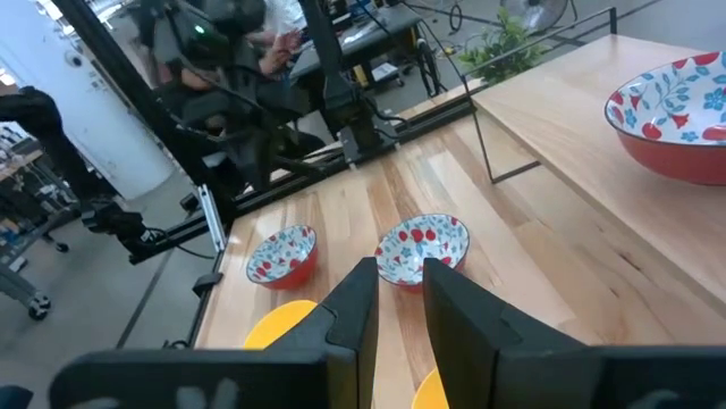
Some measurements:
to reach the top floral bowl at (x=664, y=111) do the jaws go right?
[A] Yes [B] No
[A] Yes
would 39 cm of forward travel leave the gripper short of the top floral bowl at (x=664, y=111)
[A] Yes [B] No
[B] No
